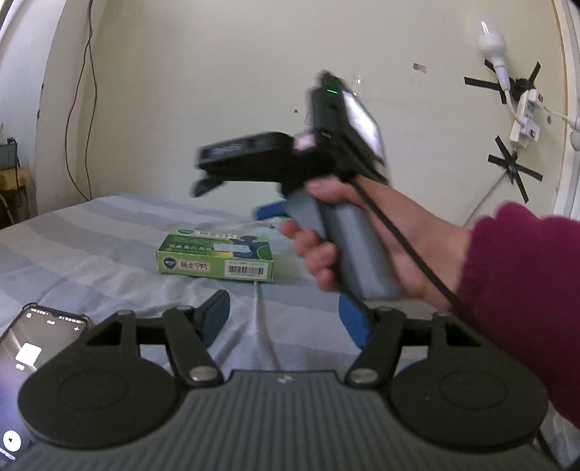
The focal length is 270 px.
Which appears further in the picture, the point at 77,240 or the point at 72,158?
the point at 72,158

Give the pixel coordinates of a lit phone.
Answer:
[36,347]

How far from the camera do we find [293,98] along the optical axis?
476 millimetres

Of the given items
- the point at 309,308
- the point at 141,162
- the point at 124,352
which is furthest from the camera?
the point at 141,162

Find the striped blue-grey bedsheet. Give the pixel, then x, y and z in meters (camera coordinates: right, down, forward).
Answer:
[90, 261], at (-0.218, 0.029, 0.250)

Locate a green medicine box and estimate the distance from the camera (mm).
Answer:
[217, 255], 273 mm

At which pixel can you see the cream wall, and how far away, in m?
(217, 90), 0.477 m

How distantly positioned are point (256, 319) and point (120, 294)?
129 millimetres

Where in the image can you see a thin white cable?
[488,194]

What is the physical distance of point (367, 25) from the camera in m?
0.414

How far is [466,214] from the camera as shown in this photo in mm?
522

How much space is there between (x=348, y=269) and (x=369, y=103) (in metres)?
0.416

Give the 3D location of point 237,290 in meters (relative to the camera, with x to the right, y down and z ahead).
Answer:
(-0.046, 0.055, 0.269)

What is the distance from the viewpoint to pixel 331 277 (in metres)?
0.201

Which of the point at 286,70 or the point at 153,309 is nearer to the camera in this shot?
the point at 153,309

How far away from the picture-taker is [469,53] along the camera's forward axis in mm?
404

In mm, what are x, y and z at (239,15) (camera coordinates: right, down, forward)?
(-91, -458, 421)

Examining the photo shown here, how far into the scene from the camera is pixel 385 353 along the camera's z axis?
0.068 m

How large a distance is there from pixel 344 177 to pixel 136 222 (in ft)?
1.107

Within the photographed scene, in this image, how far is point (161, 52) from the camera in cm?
44.8

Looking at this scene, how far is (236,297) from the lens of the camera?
0.256 metres

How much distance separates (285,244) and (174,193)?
28.6cm

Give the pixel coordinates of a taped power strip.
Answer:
[525,116]
